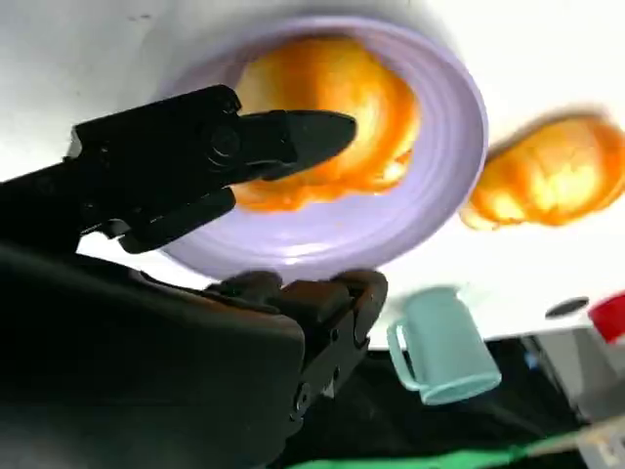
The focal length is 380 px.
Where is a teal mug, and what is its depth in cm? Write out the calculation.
Pixel: (452, 366)
Endpoints: (410, 297), (461, 399)
Apparent size = √((461 − 410)² + (399 − 297)²) = 114 px
True size ≈ 11.0 cm
Distance from the camera = focal length × true size / apparent size = 380 × 11.0 / 114 = 36.7 cm
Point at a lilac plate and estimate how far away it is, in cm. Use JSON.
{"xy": [354, 232], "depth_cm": 27.4}
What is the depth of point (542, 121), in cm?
23.4
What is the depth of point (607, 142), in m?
0.22
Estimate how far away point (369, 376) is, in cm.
86.1
